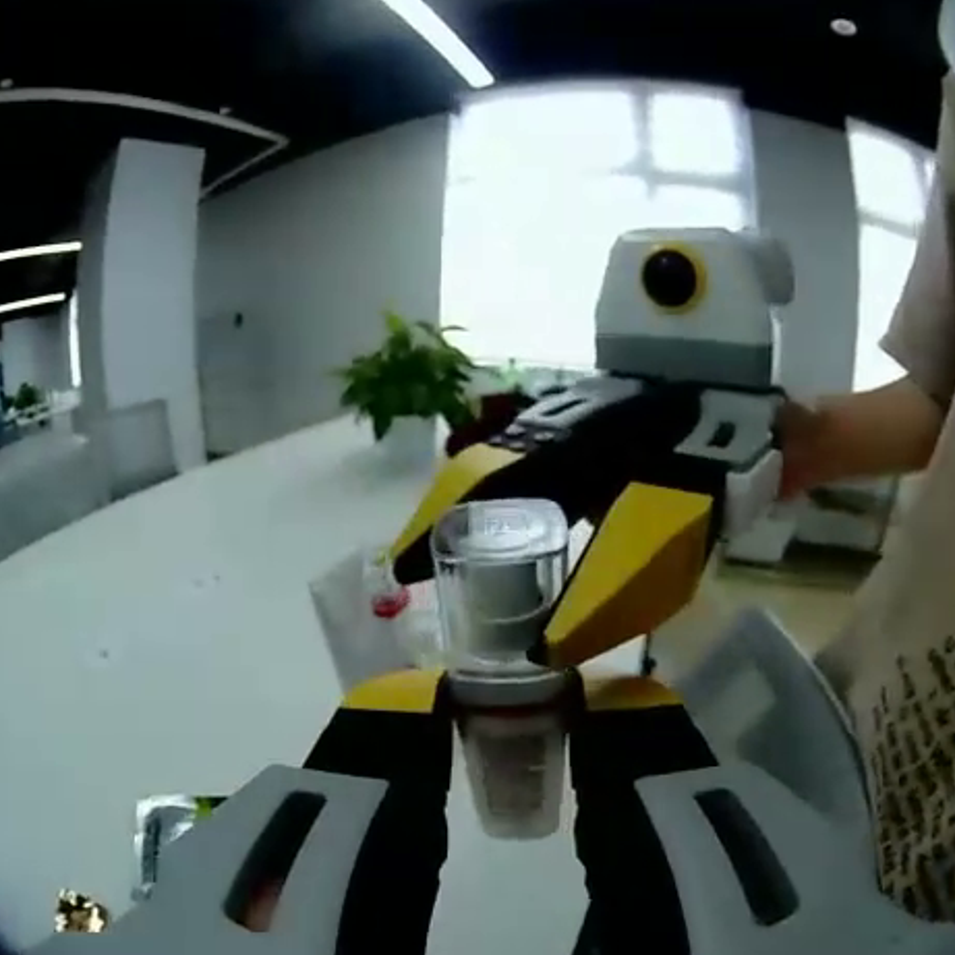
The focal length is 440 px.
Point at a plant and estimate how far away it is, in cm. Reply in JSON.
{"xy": [417, 375], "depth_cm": 99.1}
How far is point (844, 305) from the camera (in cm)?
160.1
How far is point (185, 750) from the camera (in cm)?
27.8
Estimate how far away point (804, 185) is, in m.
1.447
